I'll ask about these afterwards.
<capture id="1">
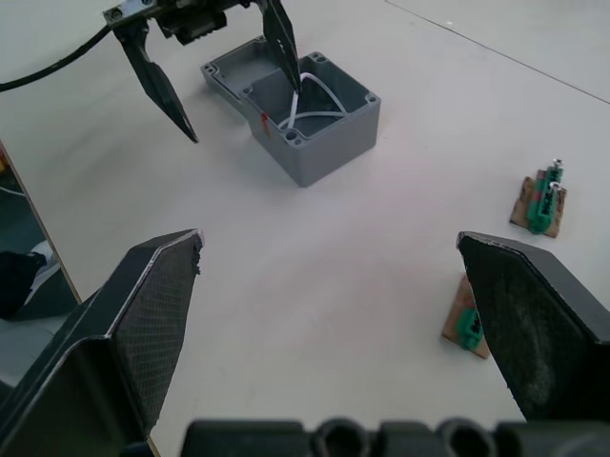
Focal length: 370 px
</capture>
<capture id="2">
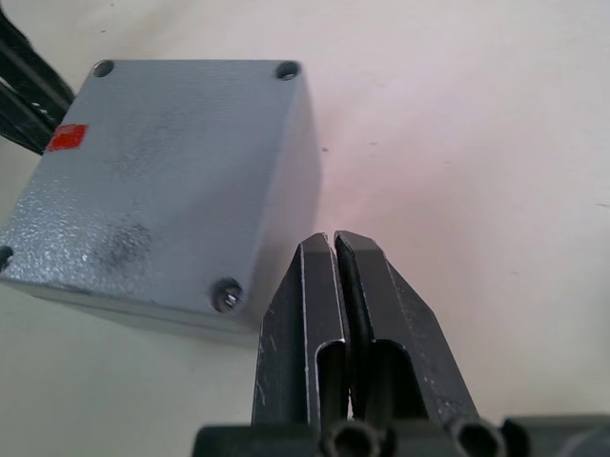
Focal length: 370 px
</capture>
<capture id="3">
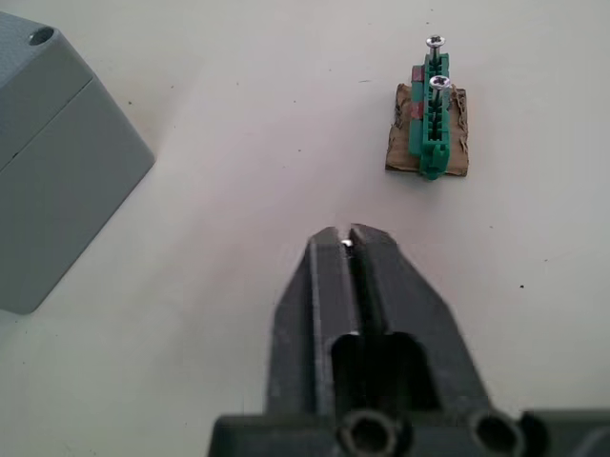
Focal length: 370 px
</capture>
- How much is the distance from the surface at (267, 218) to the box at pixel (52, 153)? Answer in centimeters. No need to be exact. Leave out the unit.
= 7
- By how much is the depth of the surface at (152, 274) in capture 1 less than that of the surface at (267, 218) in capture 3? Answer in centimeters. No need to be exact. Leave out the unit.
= 6
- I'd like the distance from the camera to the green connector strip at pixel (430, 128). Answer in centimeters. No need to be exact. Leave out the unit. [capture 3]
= 12
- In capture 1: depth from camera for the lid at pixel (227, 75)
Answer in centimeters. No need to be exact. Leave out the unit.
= 35
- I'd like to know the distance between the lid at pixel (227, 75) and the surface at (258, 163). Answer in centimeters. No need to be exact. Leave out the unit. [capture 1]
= 11
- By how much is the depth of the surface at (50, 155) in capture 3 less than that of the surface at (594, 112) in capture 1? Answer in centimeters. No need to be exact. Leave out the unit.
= 16
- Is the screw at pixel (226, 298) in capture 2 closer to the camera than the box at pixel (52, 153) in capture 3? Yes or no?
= Yes
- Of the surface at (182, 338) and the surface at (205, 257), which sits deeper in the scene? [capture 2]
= surface at (182, 338)
